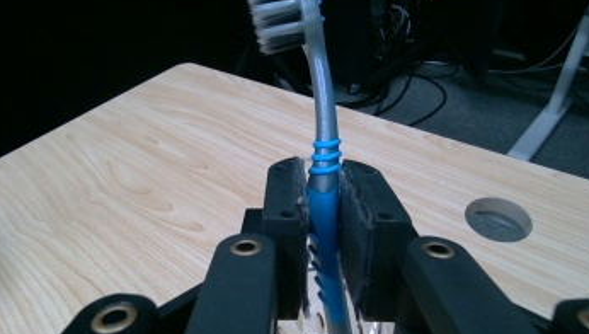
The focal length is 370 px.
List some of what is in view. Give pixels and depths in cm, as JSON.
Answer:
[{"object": "plastic toothbrush", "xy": [322, 205], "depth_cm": 9.9}]

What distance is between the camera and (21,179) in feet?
1.467

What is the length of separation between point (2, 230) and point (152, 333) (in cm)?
43.2

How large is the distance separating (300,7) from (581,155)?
1.565 metres

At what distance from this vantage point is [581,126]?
55.91 inches

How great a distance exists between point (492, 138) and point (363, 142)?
4.042ft

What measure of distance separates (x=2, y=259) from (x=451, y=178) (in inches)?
17.18

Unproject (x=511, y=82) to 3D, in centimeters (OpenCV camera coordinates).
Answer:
(100.3, -38.9, 172.4)

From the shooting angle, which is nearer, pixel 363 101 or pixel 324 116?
pixel 324 116

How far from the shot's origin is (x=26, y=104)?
0.831 meters

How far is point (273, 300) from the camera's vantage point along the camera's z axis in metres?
0.060

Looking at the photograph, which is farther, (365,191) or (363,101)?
(363,101)

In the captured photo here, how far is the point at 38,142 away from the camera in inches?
20.19

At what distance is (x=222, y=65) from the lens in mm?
1399

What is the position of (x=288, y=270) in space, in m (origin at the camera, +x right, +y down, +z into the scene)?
(-0.001, 0.022, 0.080)

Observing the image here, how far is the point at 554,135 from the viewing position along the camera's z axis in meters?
1.398

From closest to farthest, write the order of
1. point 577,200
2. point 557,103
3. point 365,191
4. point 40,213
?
1. point 365,191
2. point 577,200
3. point 40,213
4. point 557,103

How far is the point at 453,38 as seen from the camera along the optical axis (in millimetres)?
1735
